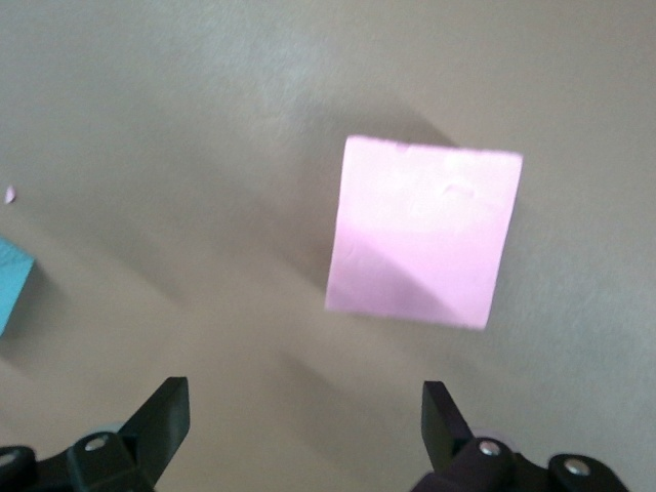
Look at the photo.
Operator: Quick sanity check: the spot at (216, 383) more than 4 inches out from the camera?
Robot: Yes
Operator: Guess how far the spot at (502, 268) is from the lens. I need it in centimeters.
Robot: It's about 19.9 centimeters away.
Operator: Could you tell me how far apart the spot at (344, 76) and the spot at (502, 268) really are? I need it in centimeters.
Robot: It's about 12.2 centimeters.
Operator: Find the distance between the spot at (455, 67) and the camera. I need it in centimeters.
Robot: The camera is 18.3 centimeters from the spot at (455, 67).
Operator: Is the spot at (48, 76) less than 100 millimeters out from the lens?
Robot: No
